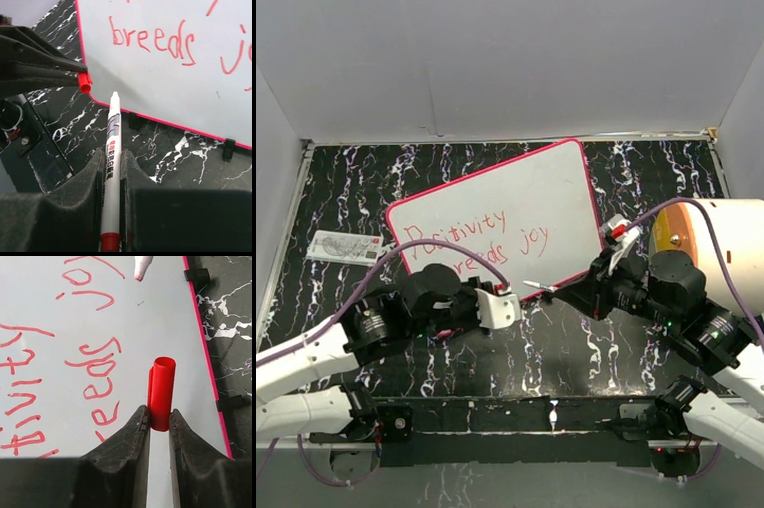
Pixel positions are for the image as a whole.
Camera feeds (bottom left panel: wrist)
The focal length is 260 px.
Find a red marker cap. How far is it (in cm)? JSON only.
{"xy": [162, 392], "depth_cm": 13.0}
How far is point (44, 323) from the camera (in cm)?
24.7
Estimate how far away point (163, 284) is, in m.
0.297
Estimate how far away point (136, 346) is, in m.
0.272
